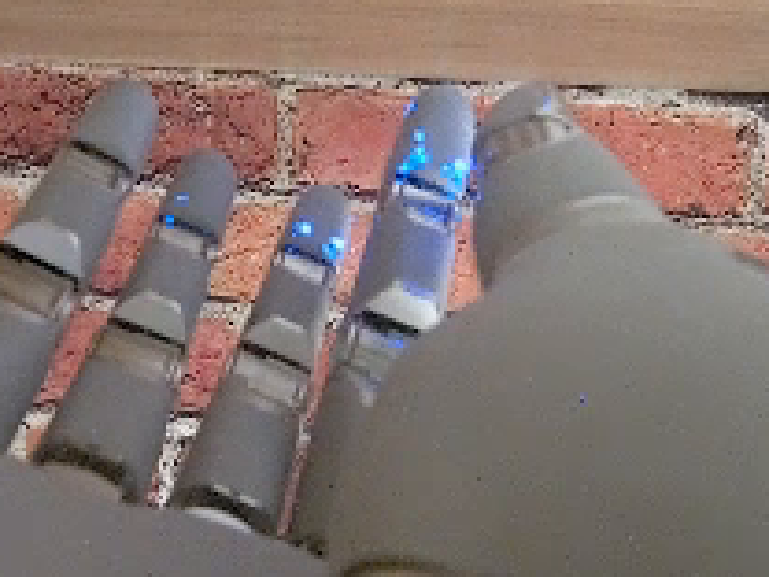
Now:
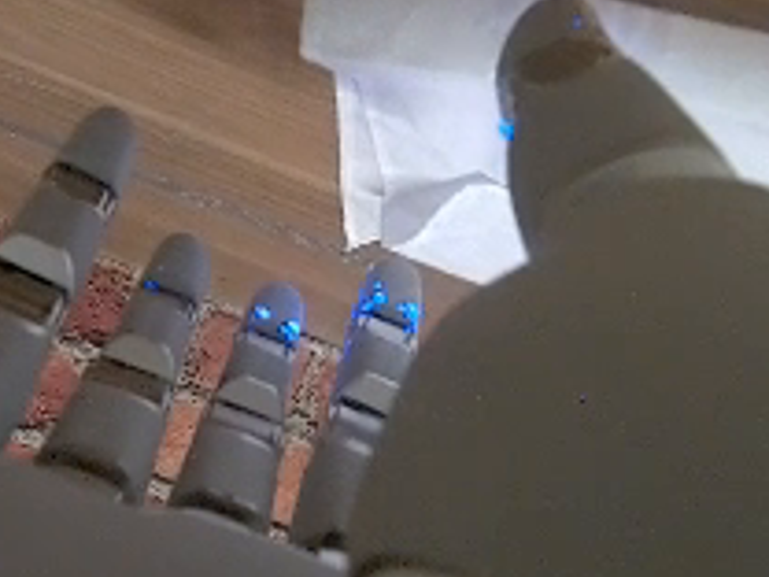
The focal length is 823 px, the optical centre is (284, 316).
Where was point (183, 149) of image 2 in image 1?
out of view
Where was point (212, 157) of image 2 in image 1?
out of view
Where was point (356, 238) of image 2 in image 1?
out of view
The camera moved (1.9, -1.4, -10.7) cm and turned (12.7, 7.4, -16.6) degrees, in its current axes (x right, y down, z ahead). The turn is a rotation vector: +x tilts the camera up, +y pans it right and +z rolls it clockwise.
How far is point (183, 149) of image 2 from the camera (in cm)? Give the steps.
Same point in image 1: out of view, so can't triangulate
Depth ≈ 31.8 cm
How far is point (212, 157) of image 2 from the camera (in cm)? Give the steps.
Same point in image 1: out of view, so can't triangulate
Depth ≈ 31.4 cm
